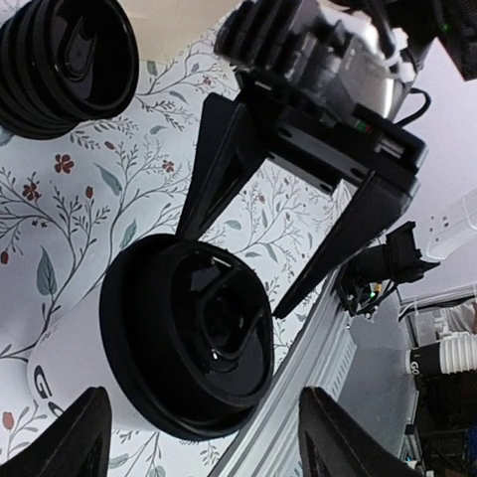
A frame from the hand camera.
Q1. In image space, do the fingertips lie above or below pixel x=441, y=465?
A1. above

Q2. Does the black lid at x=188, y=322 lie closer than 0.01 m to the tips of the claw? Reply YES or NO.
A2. NO

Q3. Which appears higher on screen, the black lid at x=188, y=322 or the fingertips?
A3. the black lid at x=188, y=322

